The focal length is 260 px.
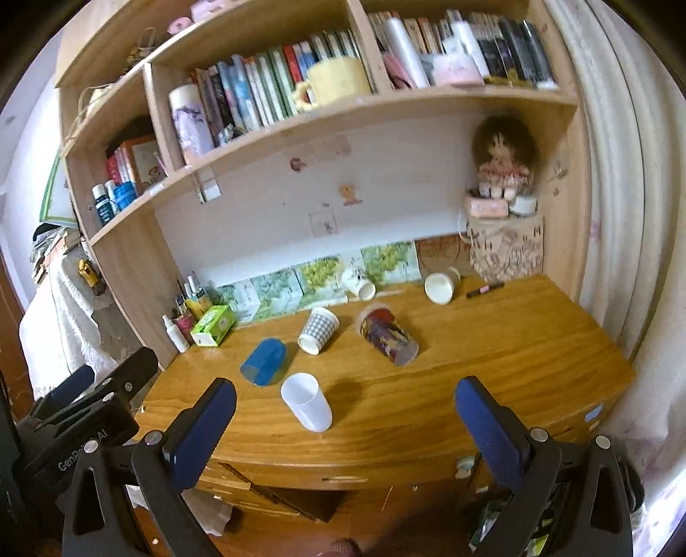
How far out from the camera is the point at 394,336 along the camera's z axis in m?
0.455

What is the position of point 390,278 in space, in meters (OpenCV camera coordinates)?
(0.124, -0.067, 0.756)

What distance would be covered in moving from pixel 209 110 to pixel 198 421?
594 millimetres

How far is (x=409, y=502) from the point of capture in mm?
769

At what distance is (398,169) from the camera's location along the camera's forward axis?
1.993 feet

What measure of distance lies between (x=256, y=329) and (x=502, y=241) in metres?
0.687

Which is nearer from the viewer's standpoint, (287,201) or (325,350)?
(325,350)

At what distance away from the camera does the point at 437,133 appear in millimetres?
544

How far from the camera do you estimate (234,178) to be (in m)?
0.633

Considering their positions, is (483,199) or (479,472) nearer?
(479,472)

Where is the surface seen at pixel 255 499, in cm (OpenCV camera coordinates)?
(-25.5, 54.9, 54.9)

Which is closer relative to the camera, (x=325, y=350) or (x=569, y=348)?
(x=569, y=348)

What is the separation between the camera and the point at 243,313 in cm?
81.6

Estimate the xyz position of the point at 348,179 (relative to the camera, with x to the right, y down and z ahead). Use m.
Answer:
(0.004, -0.316, 0.631)

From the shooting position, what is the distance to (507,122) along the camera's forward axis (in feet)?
1.474

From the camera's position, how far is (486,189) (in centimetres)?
54.6

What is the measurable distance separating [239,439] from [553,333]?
0.633 metres

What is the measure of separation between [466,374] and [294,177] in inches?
24.01

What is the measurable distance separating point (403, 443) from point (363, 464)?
0.066m

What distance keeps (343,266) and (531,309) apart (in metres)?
0.518

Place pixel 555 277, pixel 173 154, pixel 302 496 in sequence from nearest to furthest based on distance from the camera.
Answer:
pixel 173 154 < pixel 555 277 < pixel 302 496

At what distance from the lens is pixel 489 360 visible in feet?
1.362

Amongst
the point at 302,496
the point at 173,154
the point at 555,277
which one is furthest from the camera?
the point at 302,496
